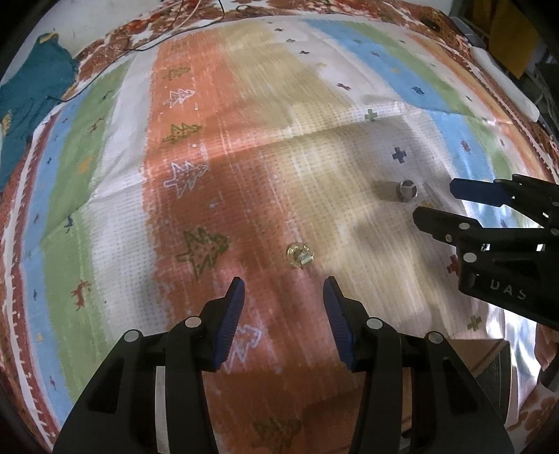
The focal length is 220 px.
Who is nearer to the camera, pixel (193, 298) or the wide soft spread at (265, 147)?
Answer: Closer: pixel (193, 298)
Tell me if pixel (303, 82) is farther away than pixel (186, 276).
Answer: yes
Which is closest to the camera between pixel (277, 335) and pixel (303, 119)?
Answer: pixel (277, 335)
